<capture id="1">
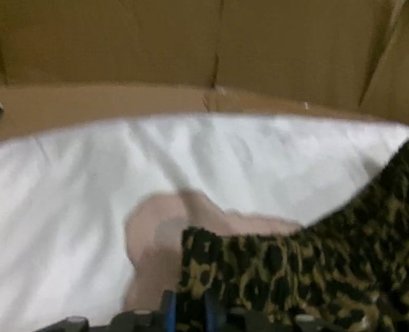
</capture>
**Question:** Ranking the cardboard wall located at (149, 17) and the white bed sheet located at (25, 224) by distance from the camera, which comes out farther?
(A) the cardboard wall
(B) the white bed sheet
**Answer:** A

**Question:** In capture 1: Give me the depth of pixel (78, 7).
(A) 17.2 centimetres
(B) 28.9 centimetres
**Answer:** B

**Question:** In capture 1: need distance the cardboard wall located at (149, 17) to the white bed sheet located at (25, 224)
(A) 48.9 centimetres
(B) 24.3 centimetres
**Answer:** B

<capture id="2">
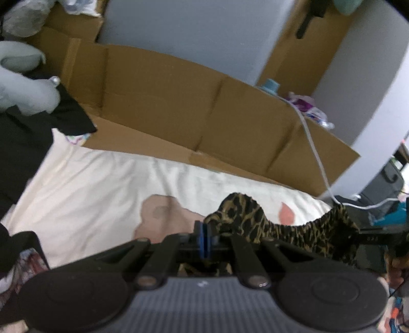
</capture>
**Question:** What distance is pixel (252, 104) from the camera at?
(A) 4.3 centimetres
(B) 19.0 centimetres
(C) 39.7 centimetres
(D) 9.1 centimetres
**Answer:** C

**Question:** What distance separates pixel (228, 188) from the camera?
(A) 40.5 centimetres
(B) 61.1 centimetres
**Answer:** A

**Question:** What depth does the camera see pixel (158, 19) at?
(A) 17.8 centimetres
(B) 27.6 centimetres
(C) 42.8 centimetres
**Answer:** B

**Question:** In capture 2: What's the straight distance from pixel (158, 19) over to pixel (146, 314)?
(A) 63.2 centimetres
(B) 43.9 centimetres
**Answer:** B

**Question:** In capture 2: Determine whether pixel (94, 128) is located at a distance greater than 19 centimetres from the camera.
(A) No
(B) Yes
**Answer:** B

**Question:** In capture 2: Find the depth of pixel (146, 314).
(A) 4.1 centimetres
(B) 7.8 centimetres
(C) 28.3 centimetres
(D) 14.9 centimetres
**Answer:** A

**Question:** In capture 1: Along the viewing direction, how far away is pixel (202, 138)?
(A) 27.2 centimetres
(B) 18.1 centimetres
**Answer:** A

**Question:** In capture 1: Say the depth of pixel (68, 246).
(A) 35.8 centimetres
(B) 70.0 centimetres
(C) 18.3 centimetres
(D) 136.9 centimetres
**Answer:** C

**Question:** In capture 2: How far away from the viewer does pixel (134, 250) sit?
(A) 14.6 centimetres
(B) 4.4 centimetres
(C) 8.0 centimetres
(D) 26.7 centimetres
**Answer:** C

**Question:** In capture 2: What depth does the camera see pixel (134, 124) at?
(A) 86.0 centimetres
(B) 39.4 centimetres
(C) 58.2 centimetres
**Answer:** B

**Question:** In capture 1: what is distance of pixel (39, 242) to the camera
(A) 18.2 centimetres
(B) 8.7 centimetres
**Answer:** A

